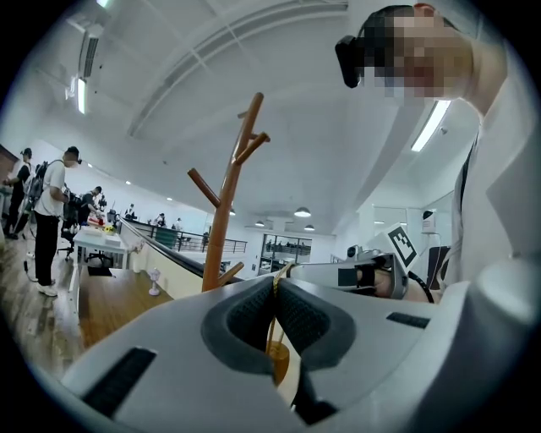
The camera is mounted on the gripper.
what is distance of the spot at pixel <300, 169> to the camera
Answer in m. around 3.63 metres
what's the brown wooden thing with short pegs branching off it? It looks like a wooden stand with pegs, like a small coat or mug tree.
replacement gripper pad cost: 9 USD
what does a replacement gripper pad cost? A replacement gripper pad costs 9 USD.
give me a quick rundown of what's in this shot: A fisheye view past gripper jaws shows a wooden peg stand, a person with a blurred face leaning in on the right, and more people near tables in a big white room.
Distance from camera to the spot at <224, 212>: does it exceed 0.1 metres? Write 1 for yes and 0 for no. 1
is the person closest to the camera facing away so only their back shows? No, their face is turned toward the camera side, though it's pixelated.
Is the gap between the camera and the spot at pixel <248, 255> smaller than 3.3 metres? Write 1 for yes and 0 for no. 0
